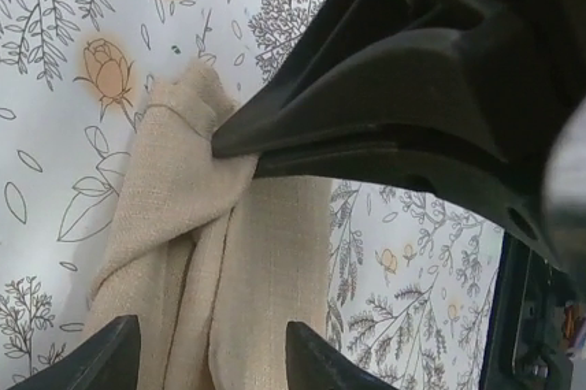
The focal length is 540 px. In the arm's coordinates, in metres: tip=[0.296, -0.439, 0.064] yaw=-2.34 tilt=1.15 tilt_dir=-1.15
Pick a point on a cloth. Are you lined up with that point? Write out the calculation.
Cloth: pixel (215, 255)
Where the gripper would land if it went straight down: (157, 331)
Error right in the image: about 0.017 m
Error up in the image: about 0.024 m
Image right, in the arm's axes = (cos(yaw), sin(yaw)) = (cos(-2.34), sin(-2.34)) = (-0.696, -0.718)
Image up, in the arm's axes = (-sin(yaw), cos(yaw)) = (0.718, -0.696)
Move = error right * image right + error up * image up = 0.017 * (-0.696, -0.718) + 0.024 * (0.718, -0.696) = (0.005, -0.029) m
Target = tip + move = (0.296, -0.439) + (0.005, -0.029) = (0.301, -0.468) m
Distance to move = sqrt(0.005^2 + (-0.029)^2) = 0.029 m
Lined up (within 0.02 m)? 0.029 >= 0.02, so no
